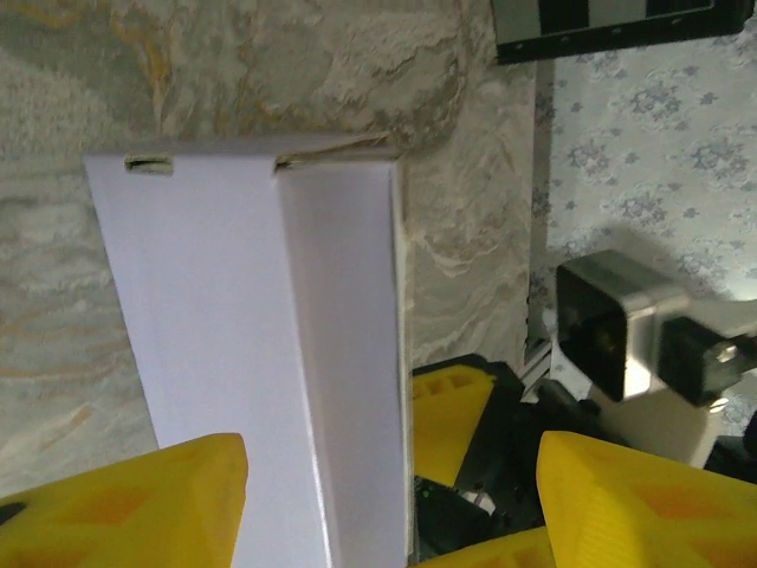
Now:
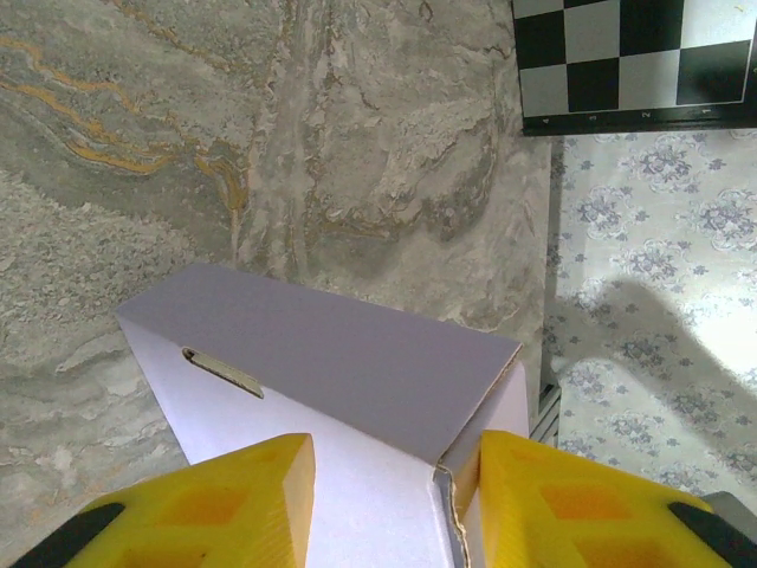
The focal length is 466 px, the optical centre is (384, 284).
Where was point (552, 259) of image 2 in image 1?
[543, 208]
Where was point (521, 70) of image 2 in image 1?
out of view
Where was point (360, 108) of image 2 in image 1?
[298, 2]
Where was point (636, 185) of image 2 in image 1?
[626, 125]
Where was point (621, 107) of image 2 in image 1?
[592, 24]
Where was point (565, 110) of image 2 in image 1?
[538, 32]
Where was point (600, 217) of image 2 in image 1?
[590, 161]
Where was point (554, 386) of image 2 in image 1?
[545, 340]
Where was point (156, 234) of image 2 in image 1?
[70, 90]
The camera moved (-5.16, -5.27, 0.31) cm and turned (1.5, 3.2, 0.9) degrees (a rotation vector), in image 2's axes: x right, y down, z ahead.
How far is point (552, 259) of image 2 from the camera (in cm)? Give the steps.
Same point in image 1: (543, 208)
Lens distortion: small
Without the rotation = (543, 208) rotated by (-1.5, -3.2, -0.9) degrees = (513, 219)
Disparity in y = 219 - 259 = -40 px
Pixels from centre = 219 - 284 = -65 px
Depth = (focal length · move down - pixels from centre · move ahead) / disparity = (466 · (-5.27) - (-65) · 0.31) / (-40) = (-2455.82 - (-20.15)) / (-40) = -2435.67 / (-40) = 60.9 cm
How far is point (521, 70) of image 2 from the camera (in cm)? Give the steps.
Same point in image 1: out of view, so can't triangulate
Estimated depth ≈ 39.7 cm
